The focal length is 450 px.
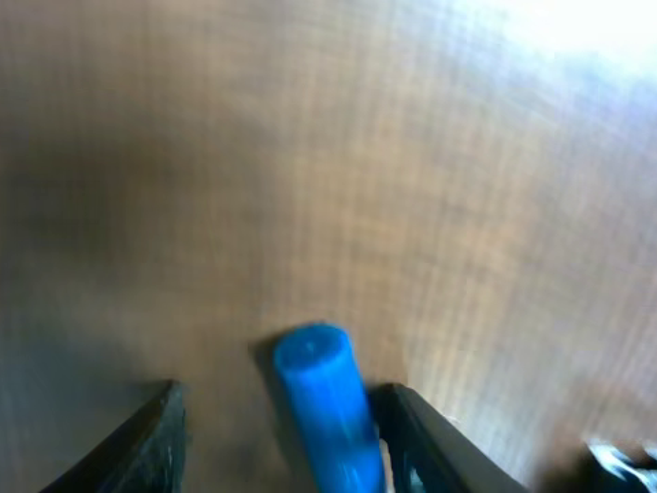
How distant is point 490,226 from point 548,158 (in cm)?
1.5

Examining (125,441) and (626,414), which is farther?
(626,414)

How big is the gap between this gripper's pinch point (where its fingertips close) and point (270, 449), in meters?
0.015

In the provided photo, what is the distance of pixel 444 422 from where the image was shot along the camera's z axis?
0.251ft

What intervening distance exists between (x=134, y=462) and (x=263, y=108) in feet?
0.188

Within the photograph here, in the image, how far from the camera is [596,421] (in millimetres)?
104

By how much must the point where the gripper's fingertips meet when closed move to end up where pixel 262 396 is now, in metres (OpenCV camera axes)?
(-0.005, -0.002, 0.000)

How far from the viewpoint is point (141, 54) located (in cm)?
6.6

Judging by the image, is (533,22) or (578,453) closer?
(533,22)

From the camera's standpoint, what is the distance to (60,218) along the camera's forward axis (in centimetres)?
7.5

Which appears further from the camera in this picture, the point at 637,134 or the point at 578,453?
the point at 578,453

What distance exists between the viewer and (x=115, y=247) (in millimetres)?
78

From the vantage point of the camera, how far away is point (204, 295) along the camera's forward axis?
8.3 centimetres

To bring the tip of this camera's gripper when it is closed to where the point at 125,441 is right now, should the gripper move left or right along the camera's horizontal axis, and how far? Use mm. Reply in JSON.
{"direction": "left", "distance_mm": 22}

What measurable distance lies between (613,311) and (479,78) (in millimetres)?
55

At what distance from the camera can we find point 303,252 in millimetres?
81

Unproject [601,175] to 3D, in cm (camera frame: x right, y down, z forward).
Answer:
(4.7, -1.2, 8.0)

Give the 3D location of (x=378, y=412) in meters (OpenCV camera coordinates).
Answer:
(0.011, 0.036, 0.098)

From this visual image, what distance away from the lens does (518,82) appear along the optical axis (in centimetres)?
7.3

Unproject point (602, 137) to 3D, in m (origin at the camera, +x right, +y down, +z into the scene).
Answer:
(0.045, -0.018, 0.077)

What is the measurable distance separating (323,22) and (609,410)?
101mm

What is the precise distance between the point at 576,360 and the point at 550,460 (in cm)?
2.9

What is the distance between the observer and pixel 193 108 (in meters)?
0.070

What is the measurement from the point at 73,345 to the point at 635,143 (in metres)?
0.110
